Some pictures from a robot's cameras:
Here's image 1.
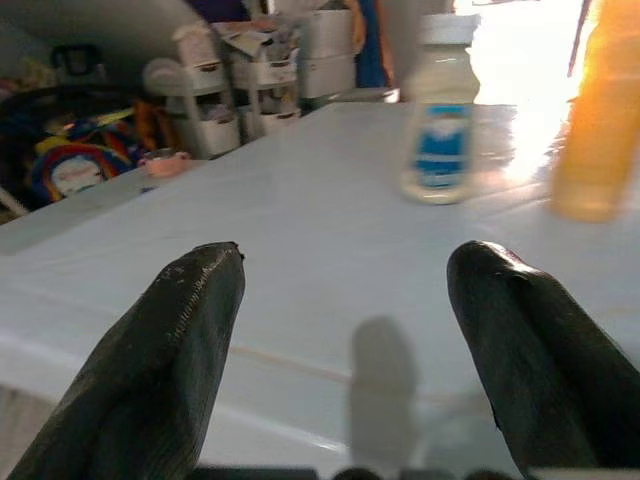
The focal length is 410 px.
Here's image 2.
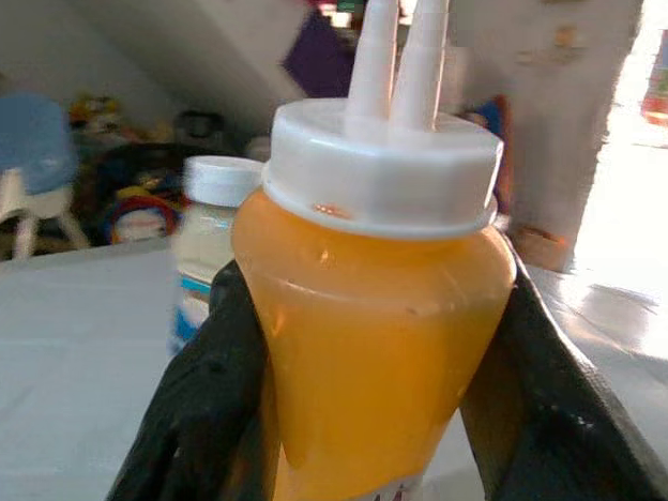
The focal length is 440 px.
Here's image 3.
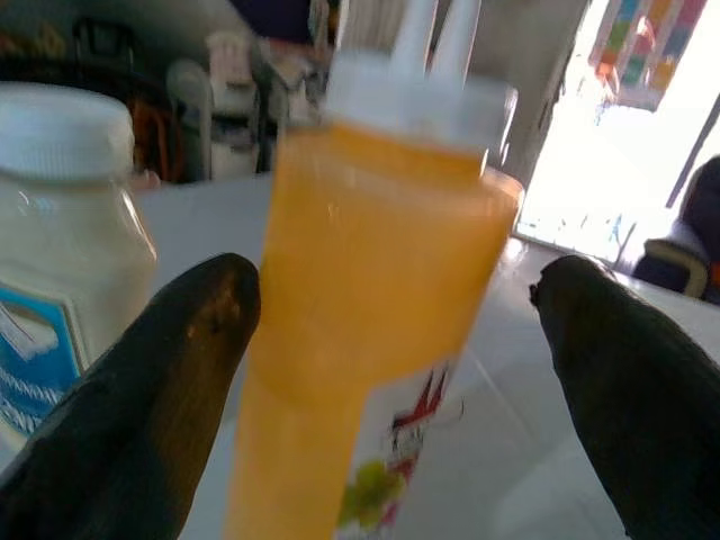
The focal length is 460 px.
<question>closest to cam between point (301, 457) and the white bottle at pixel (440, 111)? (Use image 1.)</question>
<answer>point (301, 457)</answer>
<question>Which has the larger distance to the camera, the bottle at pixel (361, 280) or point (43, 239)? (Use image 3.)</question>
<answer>point (43, 239)</answer>
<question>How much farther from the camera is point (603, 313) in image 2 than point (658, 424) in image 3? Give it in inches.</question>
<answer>16.6 inches</answer>
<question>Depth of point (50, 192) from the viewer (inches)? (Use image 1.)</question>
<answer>52.2 inches</answer>
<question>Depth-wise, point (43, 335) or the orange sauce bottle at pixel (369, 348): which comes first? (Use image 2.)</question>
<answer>the orange sauce bottle at pixel (369, 348)</answer>
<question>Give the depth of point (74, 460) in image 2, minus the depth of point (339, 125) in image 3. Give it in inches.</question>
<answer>4.0 inches</answer>
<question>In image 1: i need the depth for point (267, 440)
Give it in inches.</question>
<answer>6.1 inches</answer>
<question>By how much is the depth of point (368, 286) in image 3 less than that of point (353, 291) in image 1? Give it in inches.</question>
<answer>5.7 inches</answer>
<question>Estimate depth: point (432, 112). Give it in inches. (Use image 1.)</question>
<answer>11.9 inches</answer>
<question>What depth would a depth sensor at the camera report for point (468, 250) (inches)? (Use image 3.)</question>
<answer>3.5 inches</answer>
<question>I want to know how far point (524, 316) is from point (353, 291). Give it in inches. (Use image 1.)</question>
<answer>6.6 inches</answer>
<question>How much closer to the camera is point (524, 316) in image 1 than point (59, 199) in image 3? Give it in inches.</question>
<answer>2.6 inches</answer>
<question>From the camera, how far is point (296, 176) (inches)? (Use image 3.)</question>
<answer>3.4 inches</answer>
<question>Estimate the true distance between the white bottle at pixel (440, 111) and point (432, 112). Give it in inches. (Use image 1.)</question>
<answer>0.2 inches</answer>
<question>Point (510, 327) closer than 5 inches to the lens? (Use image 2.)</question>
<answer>yes</answer>
